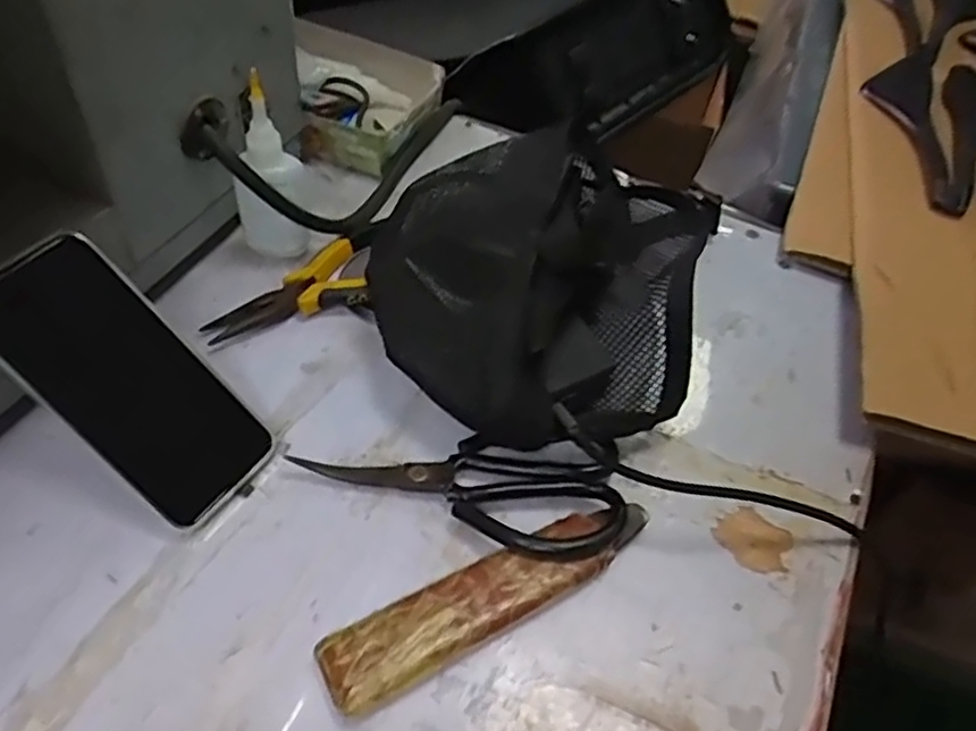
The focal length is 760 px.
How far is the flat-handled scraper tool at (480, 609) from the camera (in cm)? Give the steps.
Edge pixels: (325, 685), (647, 521)
True size across the line of sight ≈ 18.8 cm
Apparent size = √((647 − 325)² + (685 − 521)²) = 361 px
Depth = focal length × true size / apparent size = 760 × 18.8 / 361 = 39.6 cm
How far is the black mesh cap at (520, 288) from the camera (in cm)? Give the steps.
Edge pixels: (365, 277), (695, 277)
True size across the line of sight ≈ 22.1 cm
Apparent size = 695 − 365 = 330 px
Depth = focal length × true size / apparent size = 760 × 22.1 / 330 = 50.9 cm
